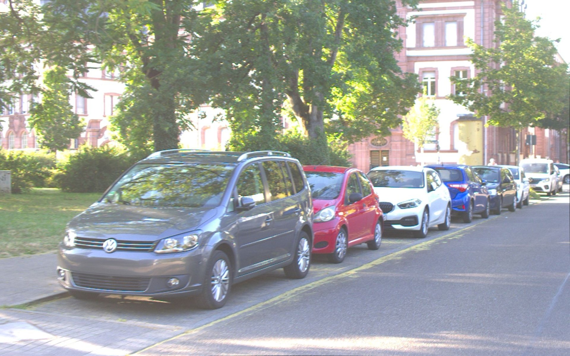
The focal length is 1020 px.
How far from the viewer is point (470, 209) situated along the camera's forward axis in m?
25.6

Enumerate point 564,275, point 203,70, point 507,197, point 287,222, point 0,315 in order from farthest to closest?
point 507,197 → point 203,70 → point 564,275 → point 287,222 → point 0,315

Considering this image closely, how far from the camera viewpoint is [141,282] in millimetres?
10188

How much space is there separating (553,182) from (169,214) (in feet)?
132

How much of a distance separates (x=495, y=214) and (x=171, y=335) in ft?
66.6

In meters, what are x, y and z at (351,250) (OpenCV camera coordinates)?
(1.05, 1.16, 15.60)

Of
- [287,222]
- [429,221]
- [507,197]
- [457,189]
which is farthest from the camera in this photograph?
[507,197]

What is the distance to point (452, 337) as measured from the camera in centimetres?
902

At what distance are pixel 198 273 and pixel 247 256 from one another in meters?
1.15

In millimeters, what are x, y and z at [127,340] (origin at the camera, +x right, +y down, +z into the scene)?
(-1399, 1483, 9125)

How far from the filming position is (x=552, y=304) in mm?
11037

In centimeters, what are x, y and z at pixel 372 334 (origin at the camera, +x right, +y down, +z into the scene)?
(81, 144, 923)

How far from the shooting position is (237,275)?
36.1 ft

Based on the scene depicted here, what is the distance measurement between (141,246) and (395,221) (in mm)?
10632

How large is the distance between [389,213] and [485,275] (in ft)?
12.8

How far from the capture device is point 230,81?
93.4 feet

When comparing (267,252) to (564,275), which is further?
(564,275)

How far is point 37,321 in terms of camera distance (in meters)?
9.81

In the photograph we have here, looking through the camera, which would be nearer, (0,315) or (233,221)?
(0,315)

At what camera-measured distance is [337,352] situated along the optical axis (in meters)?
8.37

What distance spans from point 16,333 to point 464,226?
17.4 meters

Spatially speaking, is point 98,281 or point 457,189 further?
point 457,189

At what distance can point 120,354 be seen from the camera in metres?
8.55
